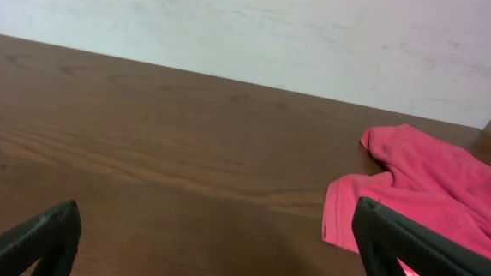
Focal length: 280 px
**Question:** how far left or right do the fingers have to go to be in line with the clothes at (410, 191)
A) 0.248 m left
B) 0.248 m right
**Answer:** B

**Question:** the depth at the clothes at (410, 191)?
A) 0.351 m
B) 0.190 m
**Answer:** A

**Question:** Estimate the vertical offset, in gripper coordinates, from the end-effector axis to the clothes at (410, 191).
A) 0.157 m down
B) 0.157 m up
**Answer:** A

